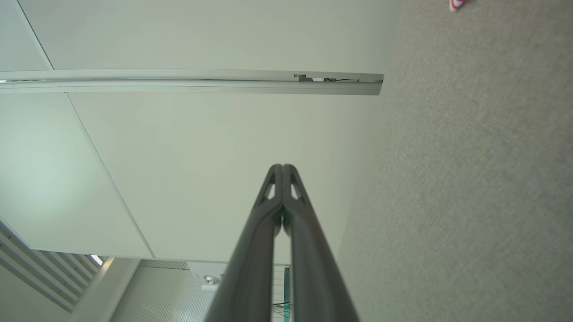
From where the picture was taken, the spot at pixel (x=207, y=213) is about 100.1 centimetres away.
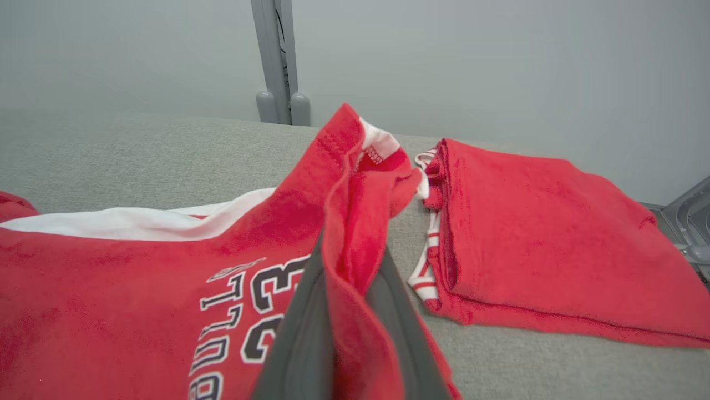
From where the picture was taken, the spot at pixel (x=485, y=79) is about 49.3 centimetres away.
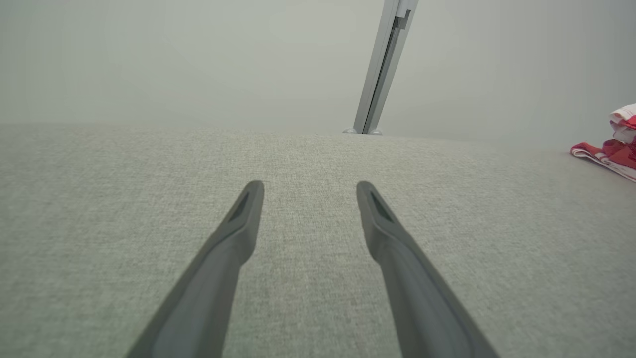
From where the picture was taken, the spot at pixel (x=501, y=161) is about 27.0 centimetres away.
